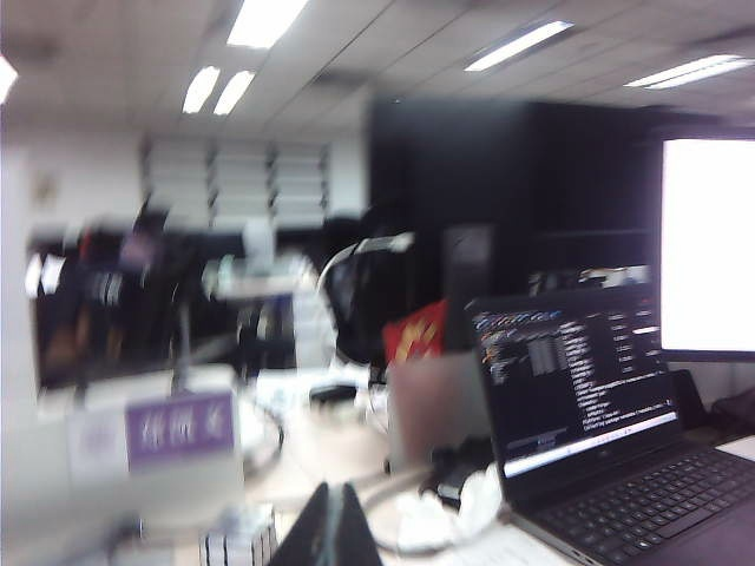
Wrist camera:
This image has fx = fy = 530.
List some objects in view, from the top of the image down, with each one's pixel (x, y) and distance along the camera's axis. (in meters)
- computer monitor: [707, 257], 0.779 m
- black office chair: [368, 288], 0.943 m
- red bag: [419, 335], 0.836 m
- purple sign: [170, 429], 0.639 m
- black laptop: [596, 462], 0.679 m
- crumpled white tissue: [424, 524], 0.613 m

